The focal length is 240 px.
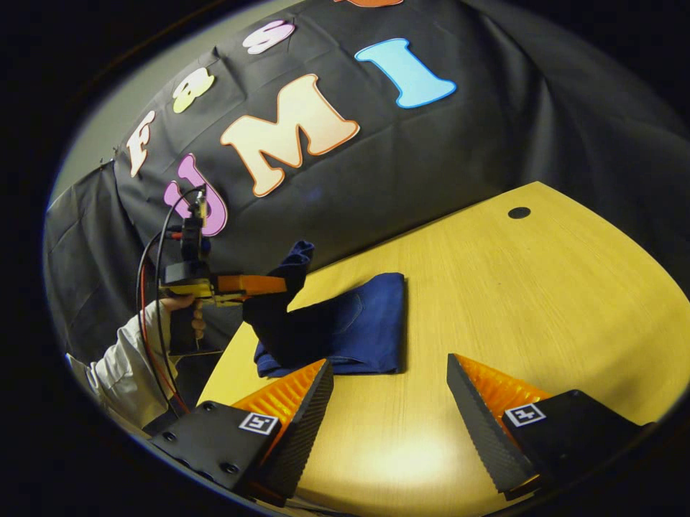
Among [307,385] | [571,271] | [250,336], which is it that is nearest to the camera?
[307,385]

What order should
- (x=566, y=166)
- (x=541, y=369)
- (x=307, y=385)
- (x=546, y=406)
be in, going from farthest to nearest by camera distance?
(x=566, y=166), (x=541, y=369), (x=307, y=385), (x=546, y=406)

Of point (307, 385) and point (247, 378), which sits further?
point (247, 378)

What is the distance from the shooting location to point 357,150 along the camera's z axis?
539mm

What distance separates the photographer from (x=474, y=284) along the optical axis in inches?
12.88

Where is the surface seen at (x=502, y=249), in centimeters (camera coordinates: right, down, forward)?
(28.1, -2.1, 34.4)

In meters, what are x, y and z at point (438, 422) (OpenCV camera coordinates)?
(0.095, 0.215, 0.182)

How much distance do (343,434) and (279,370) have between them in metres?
0.217

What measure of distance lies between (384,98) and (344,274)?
56.1 centimetres

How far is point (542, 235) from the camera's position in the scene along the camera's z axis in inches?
11.62

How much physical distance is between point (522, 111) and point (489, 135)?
0.519ft

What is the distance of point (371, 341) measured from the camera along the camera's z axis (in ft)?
1.099

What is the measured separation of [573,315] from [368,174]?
1.843ft

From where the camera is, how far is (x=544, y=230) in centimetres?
29.8

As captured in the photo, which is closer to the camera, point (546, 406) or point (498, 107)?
point (546, 406)

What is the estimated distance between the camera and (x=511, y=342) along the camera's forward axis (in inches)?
8.16

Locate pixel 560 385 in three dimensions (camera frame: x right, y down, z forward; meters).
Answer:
(0.210, 0.151, 0.118)

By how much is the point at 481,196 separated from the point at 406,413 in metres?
0.590

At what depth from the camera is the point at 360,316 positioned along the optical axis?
16.16 inches

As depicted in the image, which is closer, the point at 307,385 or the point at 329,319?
the point at 307,385

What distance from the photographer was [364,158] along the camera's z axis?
54.4cm

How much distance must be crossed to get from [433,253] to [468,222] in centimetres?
13.3

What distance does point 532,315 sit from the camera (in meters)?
0.212
